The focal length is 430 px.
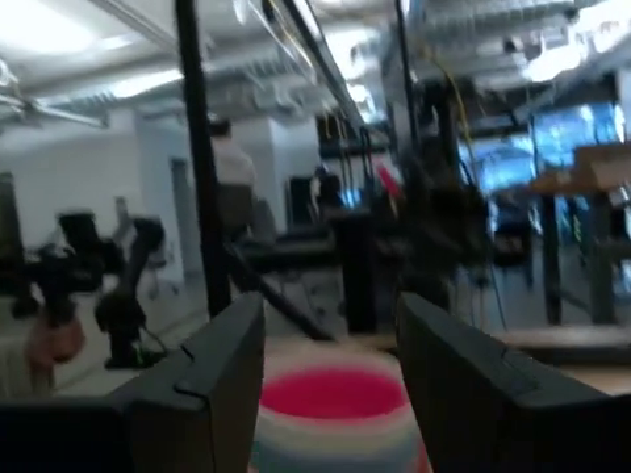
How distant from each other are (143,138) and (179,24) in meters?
5.196

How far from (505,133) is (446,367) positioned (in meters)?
5.618

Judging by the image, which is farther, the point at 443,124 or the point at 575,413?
the point at 443,124

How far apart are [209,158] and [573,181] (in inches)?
85.08

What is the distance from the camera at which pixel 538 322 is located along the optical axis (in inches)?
116.92

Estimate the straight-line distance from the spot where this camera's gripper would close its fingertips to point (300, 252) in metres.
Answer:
1.012

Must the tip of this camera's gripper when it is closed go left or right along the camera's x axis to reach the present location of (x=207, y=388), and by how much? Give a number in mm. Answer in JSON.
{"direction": "left", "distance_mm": 18}

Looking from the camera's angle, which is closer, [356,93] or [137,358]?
[137,358]

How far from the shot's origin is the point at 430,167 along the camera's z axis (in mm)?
601

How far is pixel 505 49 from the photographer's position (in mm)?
5053

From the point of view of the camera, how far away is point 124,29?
4033 millimetres

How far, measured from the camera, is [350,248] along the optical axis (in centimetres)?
107.2

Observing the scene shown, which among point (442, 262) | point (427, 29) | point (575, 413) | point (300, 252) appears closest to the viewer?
point (575, 413)

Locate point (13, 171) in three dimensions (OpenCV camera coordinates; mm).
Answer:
(-3861, -835, 5149)

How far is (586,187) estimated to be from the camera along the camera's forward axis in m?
2.178

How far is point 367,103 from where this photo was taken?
202.14 inches

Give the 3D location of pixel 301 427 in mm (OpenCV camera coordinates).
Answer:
(-10, 125, 279)

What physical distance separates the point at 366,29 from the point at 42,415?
476.3 cm

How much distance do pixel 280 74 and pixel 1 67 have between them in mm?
2973

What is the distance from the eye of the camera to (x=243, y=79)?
201.85 inches

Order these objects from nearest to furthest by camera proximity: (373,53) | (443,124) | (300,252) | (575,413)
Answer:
(575,413) < (300,252) < (443,124) < (373,53)

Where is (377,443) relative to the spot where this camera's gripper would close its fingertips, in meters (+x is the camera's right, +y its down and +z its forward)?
(0.038, 0.116, 0.172)

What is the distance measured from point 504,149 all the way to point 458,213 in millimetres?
4937

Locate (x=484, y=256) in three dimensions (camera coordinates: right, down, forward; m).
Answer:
(0.198, 0.024, 0.521)

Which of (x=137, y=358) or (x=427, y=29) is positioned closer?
(x=137, y=358)

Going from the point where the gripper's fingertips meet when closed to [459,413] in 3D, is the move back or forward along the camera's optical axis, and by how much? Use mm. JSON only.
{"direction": "back", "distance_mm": 35}

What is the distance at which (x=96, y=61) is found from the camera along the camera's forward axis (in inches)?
175.81
